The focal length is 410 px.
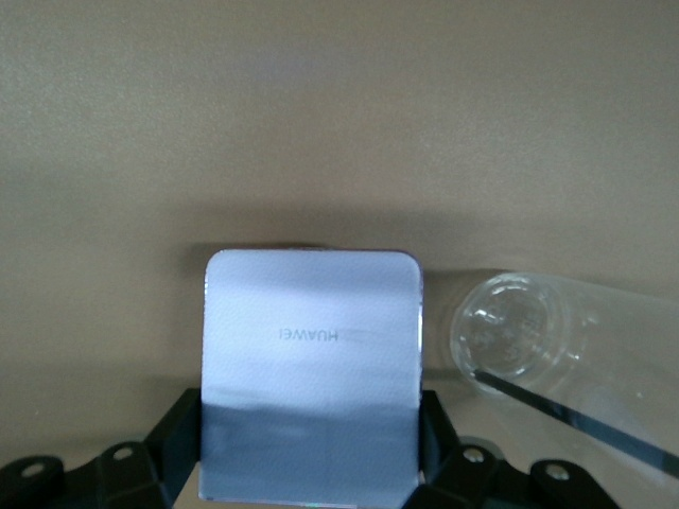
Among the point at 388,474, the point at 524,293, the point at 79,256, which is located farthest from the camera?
the point at 524,293

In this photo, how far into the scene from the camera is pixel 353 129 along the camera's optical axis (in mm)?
168

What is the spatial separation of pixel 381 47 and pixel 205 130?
3.06 inches

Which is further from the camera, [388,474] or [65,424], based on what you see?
[65,424]

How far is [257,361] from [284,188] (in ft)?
0.23

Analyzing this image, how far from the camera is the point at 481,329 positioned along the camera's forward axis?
7.83 inches

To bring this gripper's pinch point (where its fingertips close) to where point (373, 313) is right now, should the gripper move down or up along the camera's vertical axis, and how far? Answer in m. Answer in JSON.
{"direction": "up", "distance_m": 0.041}

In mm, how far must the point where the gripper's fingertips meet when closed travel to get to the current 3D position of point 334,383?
35

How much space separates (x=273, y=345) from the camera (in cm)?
13.7

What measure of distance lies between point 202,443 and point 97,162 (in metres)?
0.11

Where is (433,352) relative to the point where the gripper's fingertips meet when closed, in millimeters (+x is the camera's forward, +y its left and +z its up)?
(32, -54, 14)

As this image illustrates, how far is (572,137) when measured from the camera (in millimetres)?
191

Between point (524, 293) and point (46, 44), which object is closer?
point (46, 44)

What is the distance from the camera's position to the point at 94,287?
157mm

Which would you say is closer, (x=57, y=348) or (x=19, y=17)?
(x=19, y=17)

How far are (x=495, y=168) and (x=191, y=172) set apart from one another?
13.1 centimetres

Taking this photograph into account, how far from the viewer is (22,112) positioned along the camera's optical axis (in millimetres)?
142

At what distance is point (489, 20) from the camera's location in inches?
6.80

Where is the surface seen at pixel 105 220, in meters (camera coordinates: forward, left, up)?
(0.154, 0.089, 0.014)

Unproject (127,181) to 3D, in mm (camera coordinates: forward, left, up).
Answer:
(153, 81, 28)

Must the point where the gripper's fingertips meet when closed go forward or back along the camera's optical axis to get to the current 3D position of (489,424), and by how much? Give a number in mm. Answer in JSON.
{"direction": "forward", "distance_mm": 48}

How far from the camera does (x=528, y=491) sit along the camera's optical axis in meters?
0.10

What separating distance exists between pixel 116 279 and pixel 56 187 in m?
0.04

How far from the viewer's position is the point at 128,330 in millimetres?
163

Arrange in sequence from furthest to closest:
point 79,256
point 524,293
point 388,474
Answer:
point 524,293 > point 79,256 > point 388,474

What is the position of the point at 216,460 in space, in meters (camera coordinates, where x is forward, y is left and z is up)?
(0.136, 0.042, -0.068)

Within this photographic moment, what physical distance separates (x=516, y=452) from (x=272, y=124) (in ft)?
0.68
